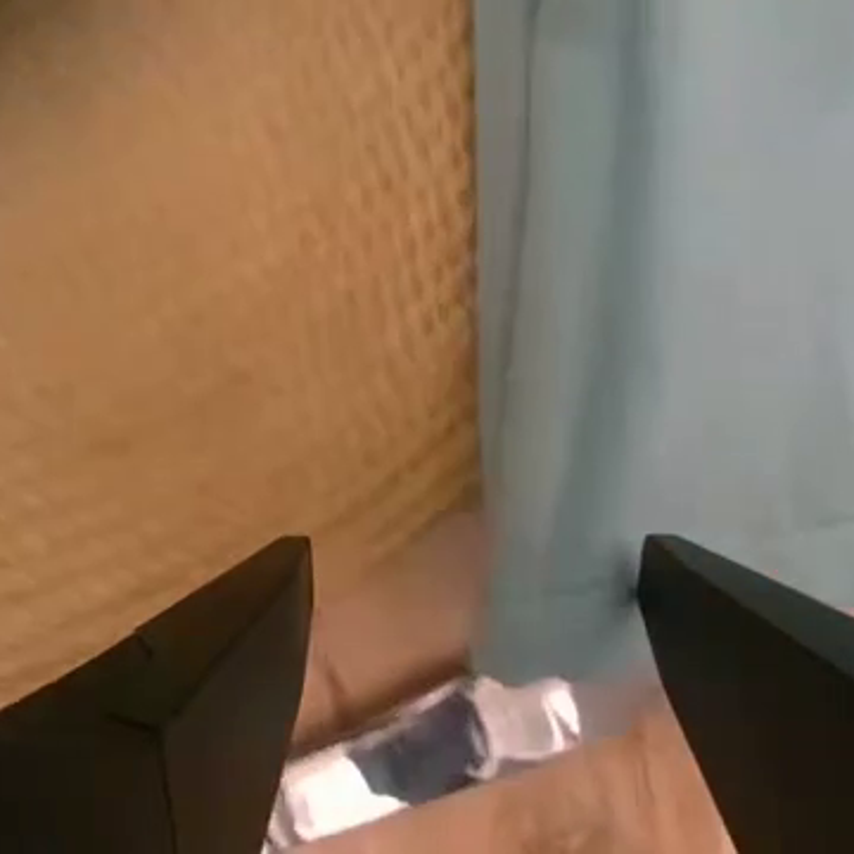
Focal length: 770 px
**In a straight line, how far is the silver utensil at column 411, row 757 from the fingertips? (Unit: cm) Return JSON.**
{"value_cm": 4.5}

